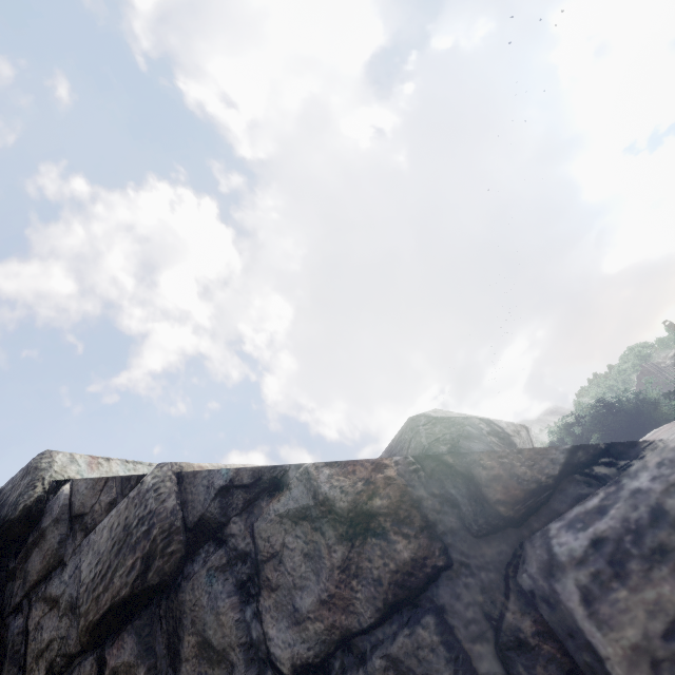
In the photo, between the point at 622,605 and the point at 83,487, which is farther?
the point at 83,487

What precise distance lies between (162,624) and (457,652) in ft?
3.52

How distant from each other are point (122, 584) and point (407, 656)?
1.18 m

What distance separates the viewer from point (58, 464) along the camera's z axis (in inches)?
88.4

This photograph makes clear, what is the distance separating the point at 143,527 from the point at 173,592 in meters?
0.28

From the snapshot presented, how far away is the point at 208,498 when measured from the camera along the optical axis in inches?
52.6

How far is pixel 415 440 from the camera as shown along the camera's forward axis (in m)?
1.13

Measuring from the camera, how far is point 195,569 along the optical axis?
1.24 m

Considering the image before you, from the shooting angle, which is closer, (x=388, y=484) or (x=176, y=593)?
(x=388, y=484)

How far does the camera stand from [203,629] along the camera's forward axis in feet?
3.69

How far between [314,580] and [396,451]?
47cm

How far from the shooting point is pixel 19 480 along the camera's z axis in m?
2.22

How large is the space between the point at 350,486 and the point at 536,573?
0.50 m

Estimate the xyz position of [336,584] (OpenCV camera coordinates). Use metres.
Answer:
(0.00, 0.69, 0.94)

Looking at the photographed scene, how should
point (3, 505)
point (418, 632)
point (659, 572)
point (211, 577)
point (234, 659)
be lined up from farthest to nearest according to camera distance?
1. point (3, 505)
2. point (211, 577)
3. point (234, 659)
4. point (418, 632)
5. point (659, 572)

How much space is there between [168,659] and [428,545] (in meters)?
1.04

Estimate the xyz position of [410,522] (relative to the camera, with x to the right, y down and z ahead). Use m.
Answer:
(0.20, 0.49, 0.90)

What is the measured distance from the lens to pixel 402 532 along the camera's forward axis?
90cm

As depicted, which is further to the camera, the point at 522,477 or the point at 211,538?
the point at 211,538

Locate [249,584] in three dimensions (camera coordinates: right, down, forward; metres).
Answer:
(-0.29, 0.80, 1.09)

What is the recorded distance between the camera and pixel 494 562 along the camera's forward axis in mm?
772

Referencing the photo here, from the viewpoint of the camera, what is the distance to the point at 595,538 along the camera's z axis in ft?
2.14

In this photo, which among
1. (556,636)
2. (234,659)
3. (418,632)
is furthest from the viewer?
(234,659)
